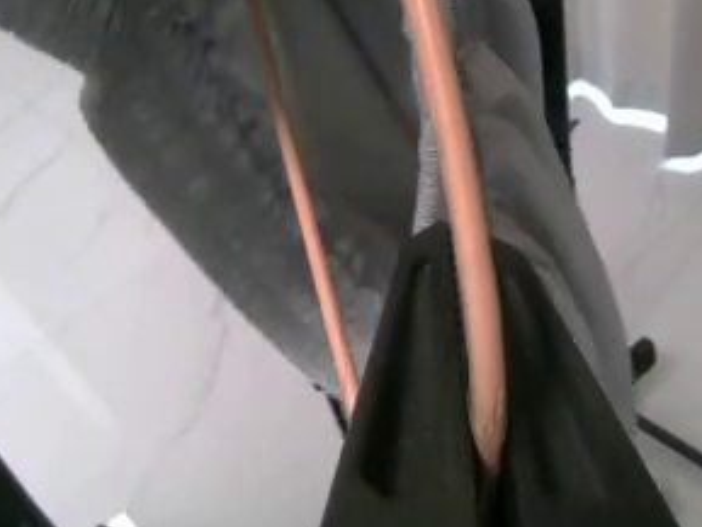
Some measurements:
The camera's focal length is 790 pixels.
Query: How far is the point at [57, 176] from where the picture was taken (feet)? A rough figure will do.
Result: 7 ft.
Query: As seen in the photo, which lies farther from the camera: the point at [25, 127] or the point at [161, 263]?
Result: The point at [25, 127].
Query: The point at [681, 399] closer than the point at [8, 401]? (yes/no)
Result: Yes.
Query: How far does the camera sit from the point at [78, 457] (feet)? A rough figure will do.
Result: 5 ft.
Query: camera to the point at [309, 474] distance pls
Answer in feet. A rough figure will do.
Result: 4 ft.
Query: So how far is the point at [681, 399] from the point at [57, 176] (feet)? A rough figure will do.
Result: 5 ft.
